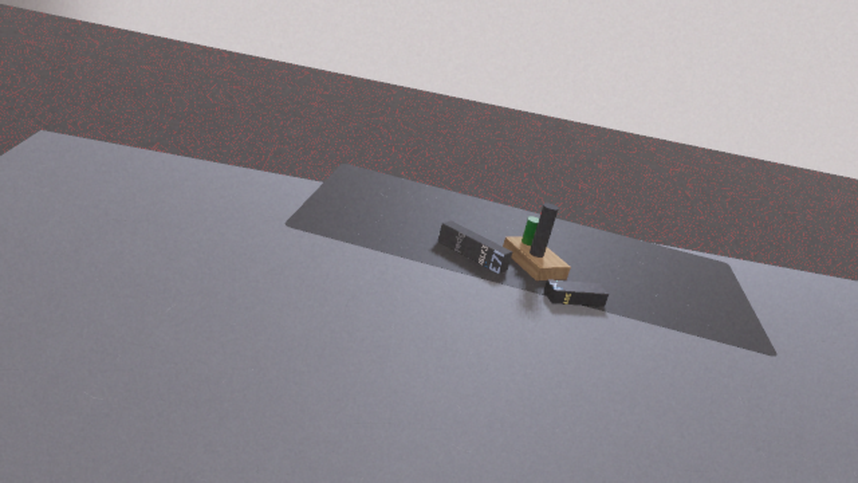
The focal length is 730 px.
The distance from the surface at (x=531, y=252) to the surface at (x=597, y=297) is 10 cm.
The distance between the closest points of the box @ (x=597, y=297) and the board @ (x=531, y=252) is 3 cm.
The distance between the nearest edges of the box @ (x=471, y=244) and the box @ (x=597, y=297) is 6 cm.
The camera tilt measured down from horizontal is 24 deg.
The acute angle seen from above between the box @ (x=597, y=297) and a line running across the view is 15 deg.
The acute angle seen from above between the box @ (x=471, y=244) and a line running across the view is 39 deg.
